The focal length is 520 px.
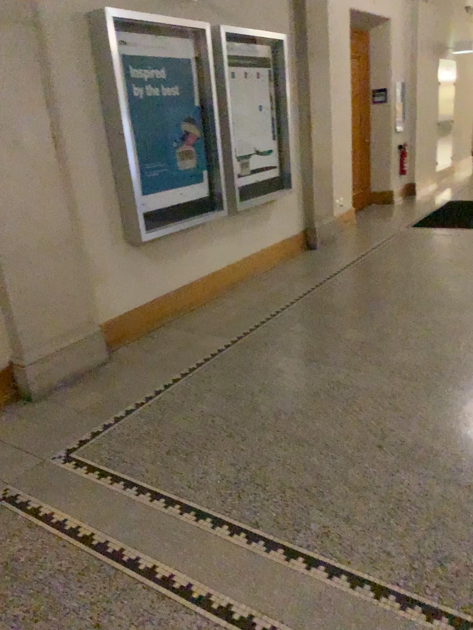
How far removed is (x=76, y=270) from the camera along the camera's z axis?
3363mm

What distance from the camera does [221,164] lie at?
450 centimetres

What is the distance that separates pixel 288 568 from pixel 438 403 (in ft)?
4.31

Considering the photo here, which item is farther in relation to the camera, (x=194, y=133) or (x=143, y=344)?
(x=194, y=133)

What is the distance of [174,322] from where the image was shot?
4.17 meters

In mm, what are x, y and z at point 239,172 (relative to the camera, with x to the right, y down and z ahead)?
(33, -1250, 4797)

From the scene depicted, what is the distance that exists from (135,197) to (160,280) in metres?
0.76

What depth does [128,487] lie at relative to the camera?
89.1 inches

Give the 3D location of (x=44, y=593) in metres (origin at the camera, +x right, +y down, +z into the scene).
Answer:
(-0.65, 0.97, 1.78)

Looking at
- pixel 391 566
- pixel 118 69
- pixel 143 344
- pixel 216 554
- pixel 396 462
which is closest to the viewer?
pixel 391 566

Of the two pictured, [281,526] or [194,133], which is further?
[194,133]

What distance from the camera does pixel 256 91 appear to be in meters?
4.96

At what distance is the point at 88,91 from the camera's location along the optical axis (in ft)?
11.2

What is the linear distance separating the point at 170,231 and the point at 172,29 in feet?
4.84

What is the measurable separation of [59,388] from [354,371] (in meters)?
1.81

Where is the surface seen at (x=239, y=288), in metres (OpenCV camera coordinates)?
(0.03, -0.19, 4.91)

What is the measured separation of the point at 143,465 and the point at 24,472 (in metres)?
0.56

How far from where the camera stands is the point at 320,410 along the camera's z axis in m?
2.73

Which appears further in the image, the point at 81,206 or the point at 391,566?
the point at 81,206

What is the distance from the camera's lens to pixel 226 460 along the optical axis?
7.88 feet

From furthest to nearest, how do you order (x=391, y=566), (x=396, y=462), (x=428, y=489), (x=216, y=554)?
(x=396, y=462) → (x=428, y=489) → (x=216, y=554) → (x=391, y=566)

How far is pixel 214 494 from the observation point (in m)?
2.17

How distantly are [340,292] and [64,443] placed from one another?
2.67m
